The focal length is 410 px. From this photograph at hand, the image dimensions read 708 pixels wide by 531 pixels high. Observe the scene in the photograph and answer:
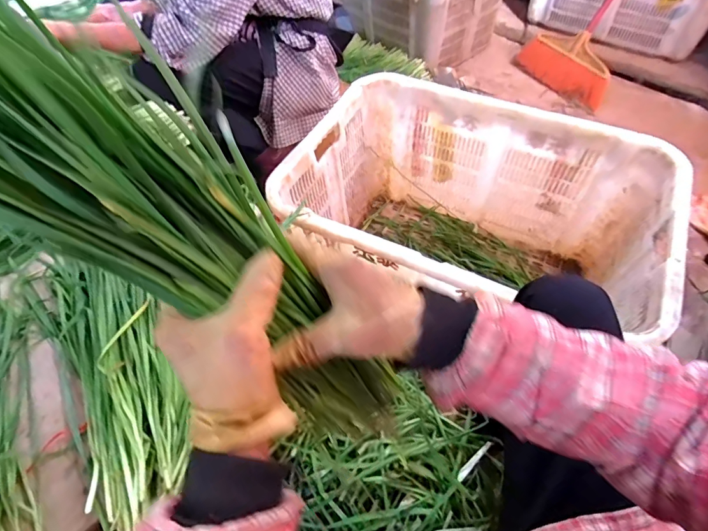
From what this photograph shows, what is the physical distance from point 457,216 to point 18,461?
97.7cm

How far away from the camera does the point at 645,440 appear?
0.905 feet

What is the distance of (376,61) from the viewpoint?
1.47 m

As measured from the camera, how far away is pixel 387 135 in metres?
1.01

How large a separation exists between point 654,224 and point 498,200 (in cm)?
35.0

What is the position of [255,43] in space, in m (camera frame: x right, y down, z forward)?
(-0.218, -0.495, 0.898)

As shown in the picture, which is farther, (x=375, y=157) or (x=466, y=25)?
(x=466, y=25)

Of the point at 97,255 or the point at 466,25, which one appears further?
the point at 466,25

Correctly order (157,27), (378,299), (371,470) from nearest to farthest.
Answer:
(378,299)
(371,470)
(157,27)

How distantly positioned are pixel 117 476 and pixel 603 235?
38.61 inches

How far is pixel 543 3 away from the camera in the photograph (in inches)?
59.07

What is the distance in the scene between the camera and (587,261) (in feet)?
3.18

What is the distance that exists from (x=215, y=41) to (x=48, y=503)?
76.5 centimetres

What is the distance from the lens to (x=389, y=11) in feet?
4.51

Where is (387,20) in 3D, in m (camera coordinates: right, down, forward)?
(0.118, -0.854, 1.407)

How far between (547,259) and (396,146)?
46.9cm

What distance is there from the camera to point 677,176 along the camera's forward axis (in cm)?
69.0

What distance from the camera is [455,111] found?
2.899ft

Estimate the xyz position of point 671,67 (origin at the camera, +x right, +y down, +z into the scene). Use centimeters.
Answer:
(103.1, -64.3, 131.2)

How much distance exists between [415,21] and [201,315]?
55.63 inches

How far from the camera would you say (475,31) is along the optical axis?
1428mm

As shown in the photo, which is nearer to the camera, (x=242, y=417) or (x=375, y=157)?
(x=242, y=417)

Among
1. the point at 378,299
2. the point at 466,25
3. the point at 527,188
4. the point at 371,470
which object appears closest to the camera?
the point at 378,299
